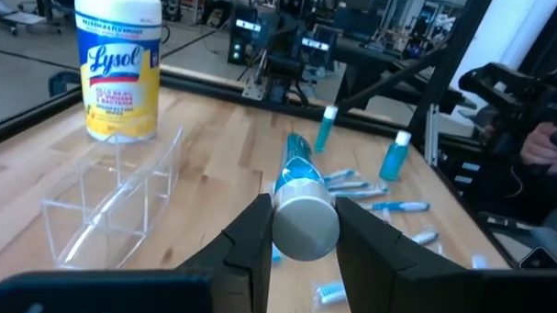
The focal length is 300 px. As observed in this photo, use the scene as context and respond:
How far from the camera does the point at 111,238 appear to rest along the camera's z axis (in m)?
0.33

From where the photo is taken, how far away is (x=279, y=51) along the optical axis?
540 millimetres

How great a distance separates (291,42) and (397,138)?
0.862 ft

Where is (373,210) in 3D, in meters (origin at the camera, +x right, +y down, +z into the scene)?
(0.154, 0.087, 0.480)

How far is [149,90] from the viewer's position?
1.481 ft

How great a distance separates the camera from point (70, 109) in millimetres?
530

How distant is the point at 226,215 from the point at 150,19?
0.29 meters

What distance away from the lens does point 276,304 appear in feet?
1.02

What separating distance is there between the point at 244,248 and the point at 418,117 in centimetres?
76.0

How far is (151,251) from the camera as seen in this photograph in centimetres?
32.5

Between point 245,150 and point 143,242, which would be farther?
point 245,150

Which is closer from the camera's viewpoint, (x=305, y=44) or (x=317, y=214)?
(x=317, y=214)

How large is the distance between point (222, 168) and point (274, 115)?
28.7 centimetres

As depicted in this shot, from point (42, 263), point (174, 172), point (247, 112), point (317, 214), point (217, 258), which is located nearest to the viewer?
point (217, 258)

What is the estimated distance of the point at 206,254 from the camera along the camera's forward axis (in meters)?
0.06

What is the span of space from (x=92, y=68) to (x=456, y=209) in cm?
64.7

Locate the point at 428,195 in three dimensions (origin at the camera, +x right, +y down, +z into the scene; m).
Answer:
(0.294, 0.075, 0.581)

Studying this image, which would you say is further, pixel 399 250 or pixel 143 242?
pixel 143 242

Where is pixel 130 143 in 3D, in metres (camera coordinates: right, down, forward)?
(-0.240, -0.021, 0.478)

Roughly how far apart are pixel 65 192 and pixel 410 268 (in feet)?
1.45

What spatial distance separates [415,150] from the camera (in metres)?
0.76

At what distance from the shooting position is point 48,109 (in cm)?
49.0

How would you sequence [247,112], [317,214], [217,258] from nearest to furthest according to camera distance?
[217,258] < [317,214] < [247,112]
